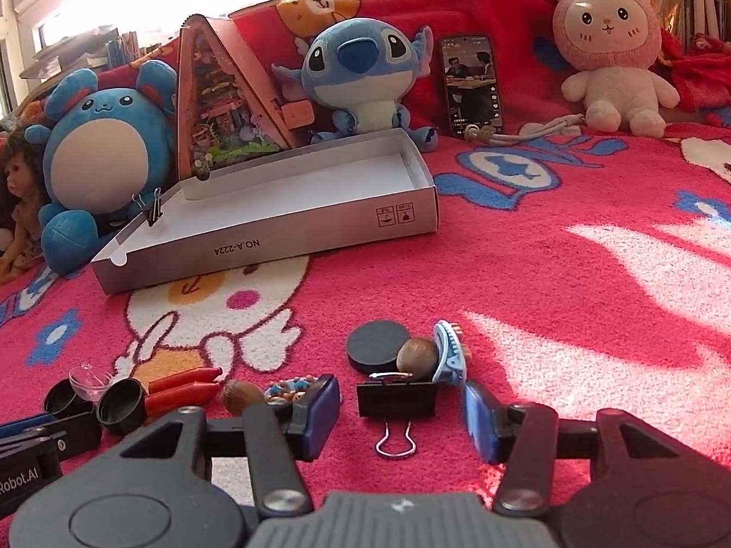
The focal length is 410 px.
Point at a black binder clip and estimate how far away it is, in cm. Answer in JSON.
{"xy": [386, 395], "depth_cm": 16.7}
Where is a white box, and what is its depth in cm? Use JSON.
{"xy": [235, 233], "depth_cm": 28.2}
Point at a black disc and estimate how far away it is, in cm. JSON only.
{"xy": [374, 343], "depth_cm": 20.5}
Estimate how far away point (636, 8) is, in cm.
39.8
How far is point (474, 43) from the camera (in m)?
0.52
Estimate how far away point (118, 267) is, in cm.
28.3
